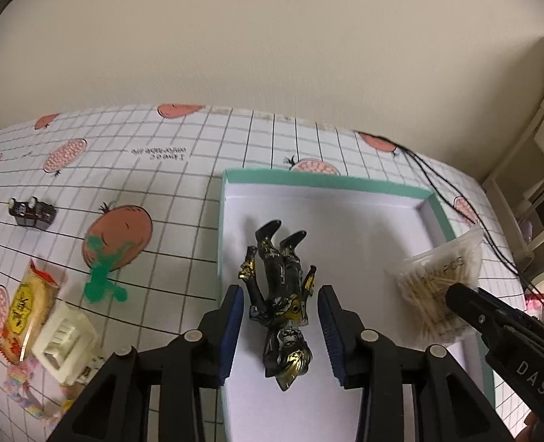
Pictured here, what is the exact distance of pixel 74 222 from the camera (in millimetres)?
168

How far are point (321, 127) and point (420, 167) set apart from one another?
162 mm

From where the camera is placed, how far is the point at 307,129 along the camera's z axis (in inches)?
11.70

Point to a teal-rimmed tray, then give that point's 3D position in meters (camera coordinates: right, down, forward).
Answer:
(319, 178), at (0.042, -0.038, 0.207)

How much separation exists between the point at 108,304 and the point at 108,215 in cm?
8.3

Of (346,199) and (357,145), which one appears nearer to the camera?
(346,199)

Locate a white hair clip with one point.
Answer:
(64,336)

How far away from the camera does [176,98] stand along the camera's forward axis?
31.1 cm

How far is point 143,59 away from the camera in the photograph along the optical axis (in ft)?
0.868

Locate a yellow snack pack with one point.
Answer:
[26, 310]

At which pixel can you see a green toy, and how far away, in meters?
[101,275], 0.139 meters

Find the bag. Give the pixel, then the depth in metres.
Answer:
[438,279], 0.145 metres

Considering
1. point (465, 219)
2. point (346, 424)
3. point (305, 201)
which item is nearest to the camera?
point (346, 424)

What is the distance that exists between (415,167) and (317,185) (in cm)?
20.5

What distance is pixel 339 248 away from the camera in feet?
0.637

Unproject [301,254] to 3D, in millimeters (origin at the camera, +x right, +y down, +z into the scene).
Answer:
(23, 27, 185)

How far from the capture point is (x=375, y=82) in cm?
29.8

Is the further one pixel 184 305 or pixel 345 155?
pixel 345 155

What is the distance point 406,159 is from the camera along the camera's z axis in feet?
1.017

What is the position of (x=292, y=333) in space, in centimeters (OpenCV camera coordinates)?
(1.1, 6.3, 12.1)

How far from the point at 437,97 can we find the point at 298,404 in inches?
18.08

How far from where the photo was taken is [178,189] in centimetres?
20.7

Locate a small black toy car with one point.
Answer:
[31,211]
